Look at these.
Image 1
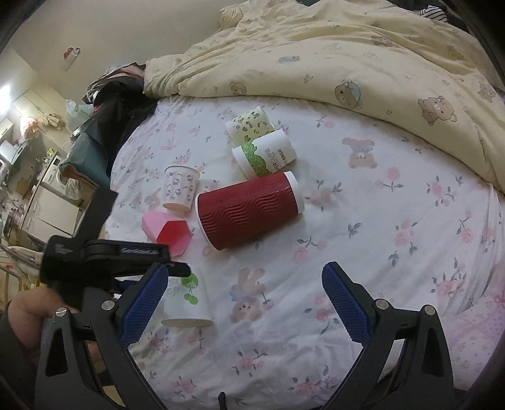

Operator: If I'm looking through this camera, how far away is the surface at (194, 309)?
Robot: 21.0 cm
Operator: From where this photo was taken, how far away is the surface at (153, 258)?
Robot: 16.1 cm
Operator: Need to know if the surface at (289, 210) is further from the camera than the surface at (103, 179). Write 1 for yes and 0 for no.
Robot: 0
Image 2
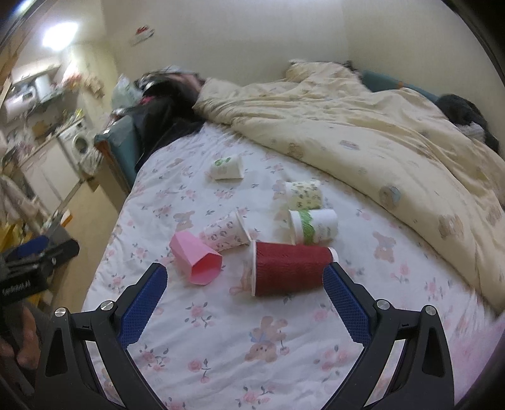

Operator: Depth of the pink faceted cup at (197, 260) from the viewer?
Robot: 28.5 cm
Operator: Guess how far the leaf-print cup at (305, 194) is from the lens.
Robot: 36.3 cm
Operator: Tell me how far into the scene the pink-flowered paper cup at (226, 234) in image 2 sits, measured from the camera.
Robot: 33.1 cm
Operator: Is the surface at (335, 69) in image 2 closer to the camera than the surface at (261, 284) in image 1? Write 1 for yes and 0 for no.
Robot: 0
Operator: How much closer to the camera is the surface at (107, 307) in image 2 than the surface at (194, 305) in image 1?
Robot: 15.1 cm
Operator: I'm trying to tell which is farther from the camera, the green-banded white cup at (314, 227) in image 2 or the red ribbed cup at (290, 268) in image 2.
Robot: The green-banded white cup
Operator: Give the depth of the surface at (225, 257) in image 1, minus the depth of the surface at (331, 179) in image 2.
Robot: -16.9 cm
